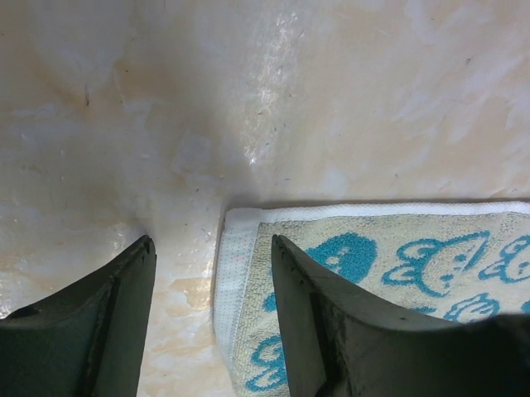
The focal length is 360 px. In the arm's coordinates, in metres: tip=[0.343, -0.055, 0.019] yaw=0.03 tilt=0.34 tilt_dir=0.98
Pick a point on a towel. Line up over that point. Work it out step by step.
Towel: at (456, 260)
Where the gripper would land: (209, 233)
Offset right in the picture: about 0.148 m
Offset up in the picture: about -0.047 m
Picture right, in the arm's axes = (cos(yaw), sin(yaw)) = (cos(0.03), sin(0.03)) = (1.000, 0.030)
Picture up, in the arm's axes = (-sin(yaw), cos(yaw)) = (-0.030, 1.000)
Move = offset right * picture right + offset up * picture up = 0.148 * (1.000, 0.030) + (-0.047) * (-0.030, 1.000) = (0.149, -0.043) m
New position = tip + move = (0.343, -0.055) + (0.149, -0.043) = (0.492, -0.098) m
Distance to move = sqrt(0.149^2 + (-0.043)^2) = 0.155 m
Lined up to begin with (within 0.02 m)? 0.155 >= 0.02, so no
